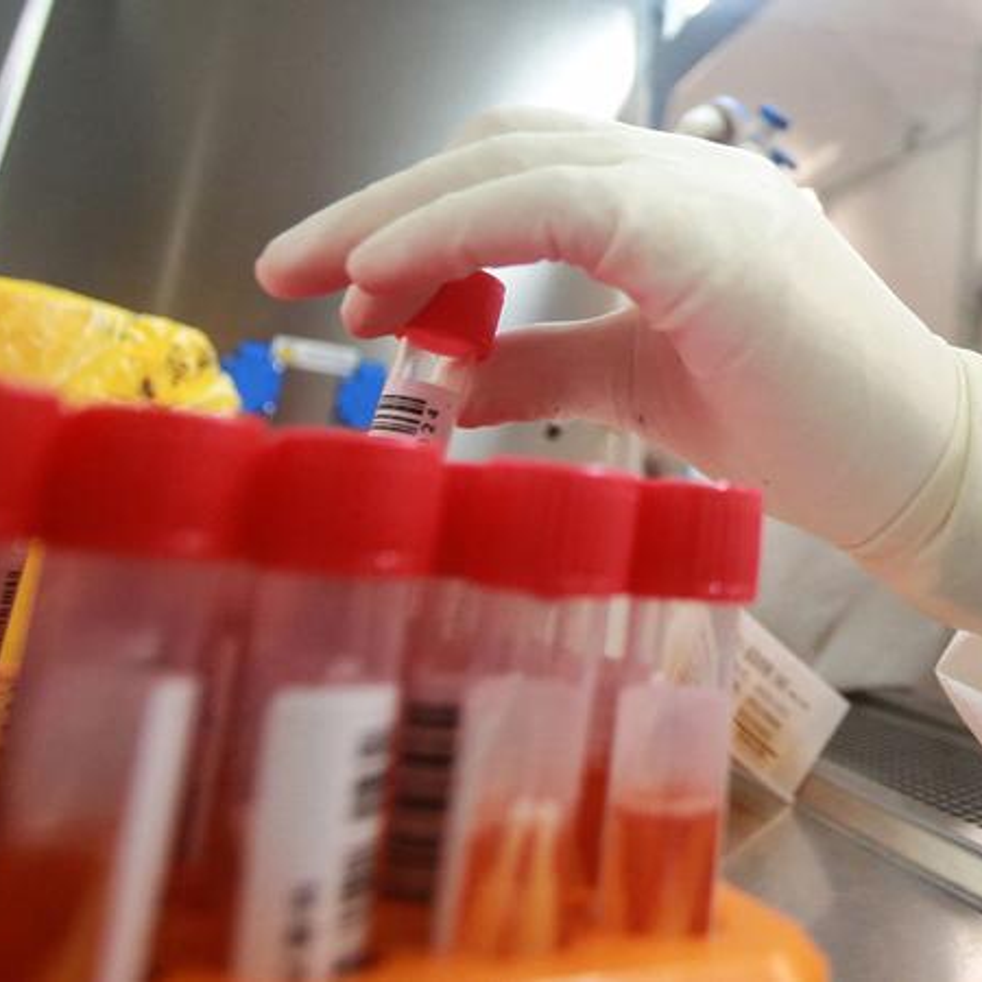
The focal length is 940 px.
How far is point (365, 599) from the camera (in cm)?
11.7
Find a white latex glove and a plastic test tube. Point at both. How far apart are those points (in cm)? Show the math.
White latex glove: at (808, 389), depth: about 19.1 cm
Plastic test tube: at (529, 701), depth: about 12.6 cm
Offset across the image: about 7.3 cm
Depth offset = 19.1 - 12.6 = 6.5 cm
Distance = sqrt(offset across the image^2 + depth offset^2) = sqrt(7.3^2 + 6.5^2) = 9.8 cm
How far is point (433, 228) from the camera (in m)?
0.183
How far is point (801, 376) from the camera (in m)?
0.190
